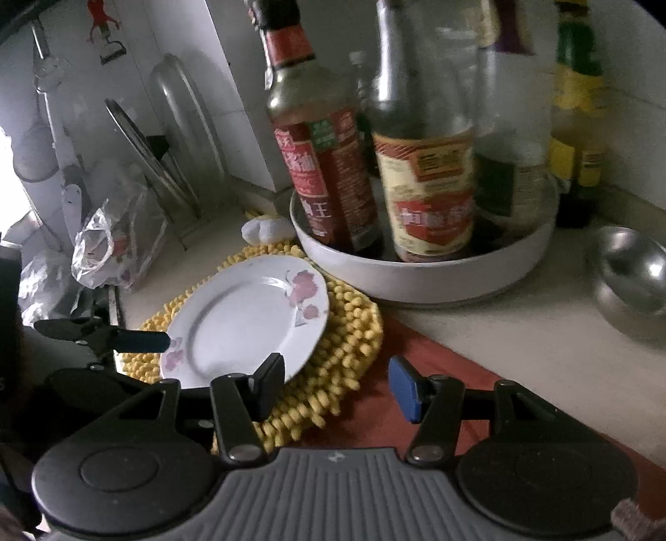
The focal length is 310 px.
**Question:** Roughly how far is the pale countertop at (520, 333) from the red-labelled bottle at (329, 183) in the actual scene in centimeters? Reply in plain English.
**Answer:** From the pale countertop at (520, 333) to the red-labelled bottle at (329, 183) it is 19.3 centimeters.

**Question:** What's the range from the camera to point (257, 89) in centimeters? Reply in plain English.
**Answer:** The camera depth at point (257, 89) is 32.2 centimeters.

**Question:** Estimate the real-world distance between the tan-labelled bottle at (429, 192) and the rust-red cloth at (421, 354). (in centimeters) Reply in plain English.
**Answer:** The 3D distance between the tan-labelled bottle at (429, 192) and the rust-red cloth at (421, 354) comes to 12.1 centimeters.

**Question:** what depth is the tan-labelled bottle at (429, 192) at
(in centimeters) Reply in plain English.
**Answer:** The camera is separated from the tan-labelled bottle at (429, 192) by 17.9 centimeters.

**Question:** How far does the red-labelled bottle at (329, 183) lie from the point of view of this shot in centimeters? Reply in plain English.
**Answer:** From where the picture was taken, the red-labelled bottle at (329, 183) is about 22.7 centimeters away.

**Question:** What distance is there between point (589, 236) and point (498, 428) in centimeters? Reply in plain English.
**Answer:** The segment joining point (589, 236) and point (498, 428) has a length of 33.9 centimeters.

